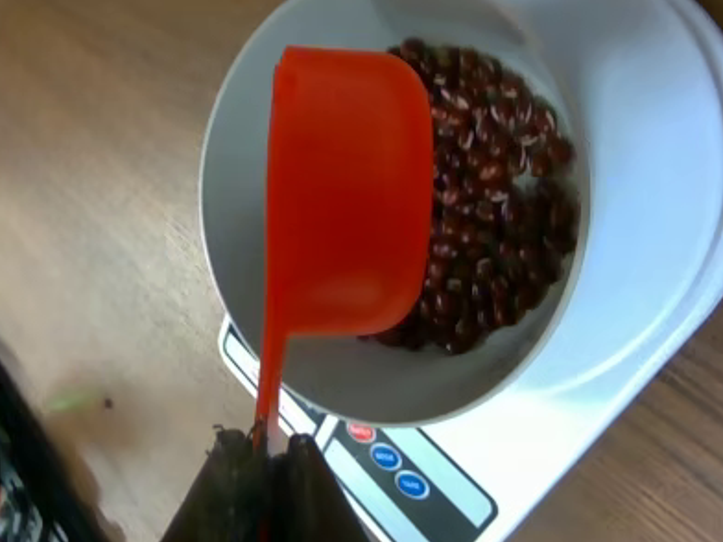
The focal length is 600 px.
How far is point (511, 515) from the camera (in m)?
0.202
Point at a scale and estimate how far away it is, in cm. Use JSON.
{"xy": [443, 482], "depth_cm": 21.9}
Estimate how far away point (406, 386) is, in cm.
17.2
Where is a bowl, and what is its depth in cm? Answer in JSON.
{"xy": [386, 2], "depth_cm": 15.9}
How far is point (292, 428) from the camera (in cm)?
27.7
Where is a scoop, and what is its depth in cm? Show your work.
Location: (349, 166)
Opposite edges: (267, 244), (427, 252)
Size in pixels = sqrt((427 - 267)^2 + (252 - 244)^2) = 160 px
Actual size ≈ 2.8 cm
Depth = focal length * actual size / size in pixels = 600 * 2.8 / 160 = 10.5 cm
